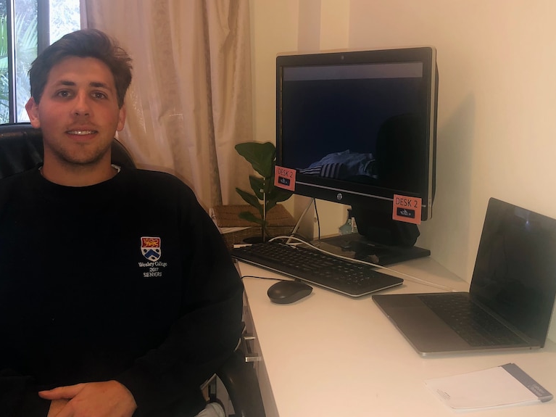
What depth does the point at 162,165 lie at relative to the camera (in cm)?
195

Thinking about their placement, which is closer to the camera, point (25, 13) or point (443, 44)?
point (443, 44)

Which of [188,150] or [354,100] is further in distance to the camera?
[188,150]

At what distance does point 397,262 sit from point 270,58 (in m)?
1.09

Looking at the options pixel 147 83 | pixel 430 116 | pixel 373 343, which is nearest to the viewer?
pixel 373 343

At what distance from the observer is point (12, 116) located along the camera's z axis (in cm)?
219

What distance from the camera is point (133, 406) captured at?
3.32 ft

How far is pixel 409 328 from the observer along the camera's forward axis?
38.8 inches

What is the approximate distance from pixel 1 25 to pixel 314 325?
1936mm

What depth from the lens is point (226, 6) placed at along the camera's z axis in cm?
189

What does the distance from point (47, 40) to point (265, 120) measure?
960 mm

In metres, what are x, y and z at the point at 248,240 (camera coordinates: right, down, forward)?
(-0.10, 0.11, 1.72)

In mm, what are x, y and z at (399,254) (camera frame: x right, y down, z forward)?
(339, 129, 1418)

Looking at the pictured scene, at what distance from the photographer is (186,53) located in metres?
1.88

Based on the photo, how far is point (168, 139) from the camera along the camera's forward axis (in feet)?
6.38

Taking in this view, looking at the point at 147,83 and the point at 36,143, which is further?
the point at 147,83

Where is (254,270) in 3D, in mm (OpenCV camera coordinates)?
(-65, 168, 1383)

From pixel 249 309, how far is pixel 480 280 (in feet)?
1.68

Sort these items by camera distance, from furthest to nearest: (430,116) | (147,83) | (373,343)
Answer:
(147,83) → (430,116) → (373,343)

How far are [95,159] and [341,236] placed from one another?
82cm

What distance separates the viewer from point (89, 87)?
122 cm

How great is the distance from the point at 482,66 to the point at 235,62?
1.03 metres

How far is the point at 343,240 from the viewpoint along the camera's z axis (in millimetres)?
1594
